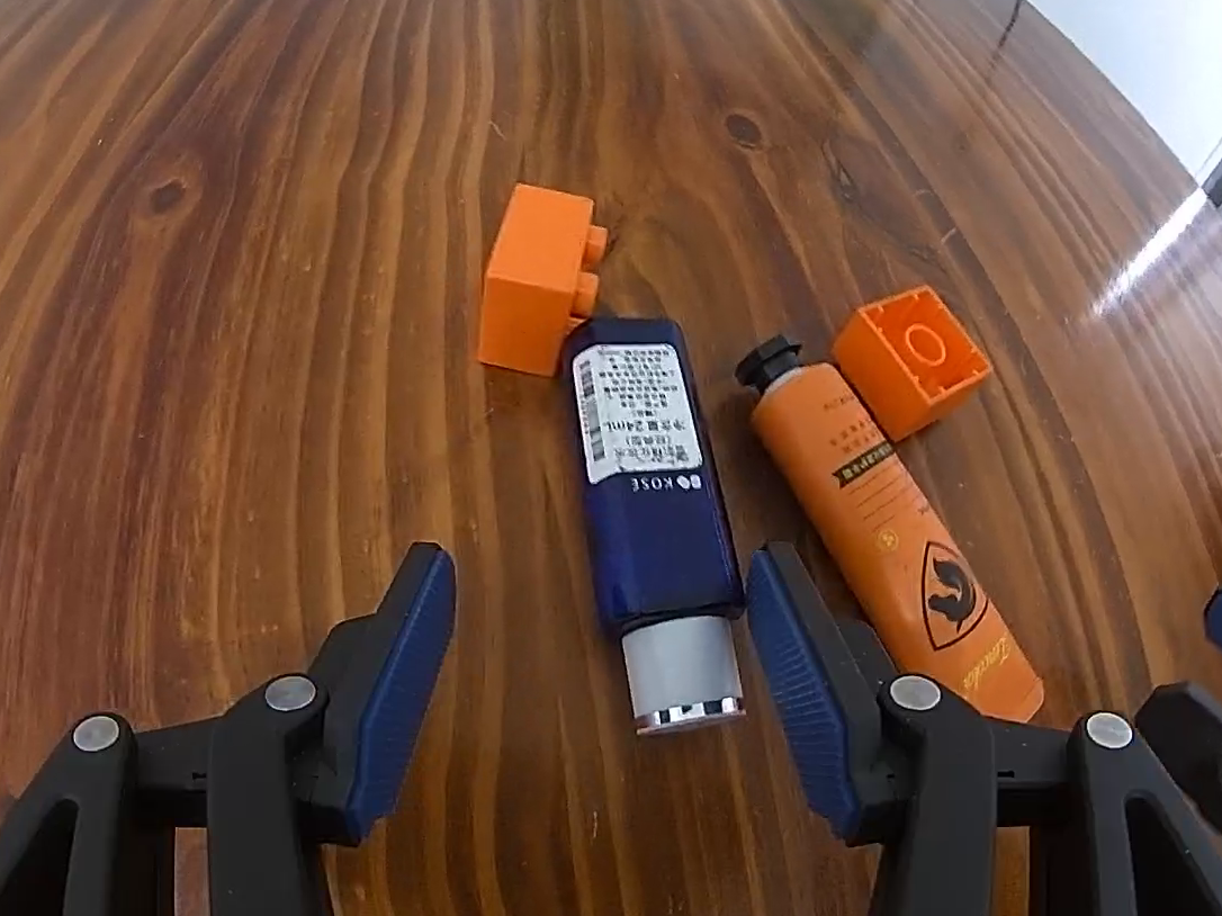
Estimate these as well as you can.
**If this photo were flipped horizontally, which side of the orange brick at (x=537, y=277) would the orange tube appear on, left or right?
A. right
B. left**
B

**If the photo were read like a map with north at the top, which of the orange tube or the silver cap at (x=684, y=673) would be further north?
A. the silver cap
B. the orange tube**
B

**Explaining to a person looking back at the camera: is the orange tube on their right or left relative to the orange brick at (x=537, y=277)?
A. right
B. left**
B

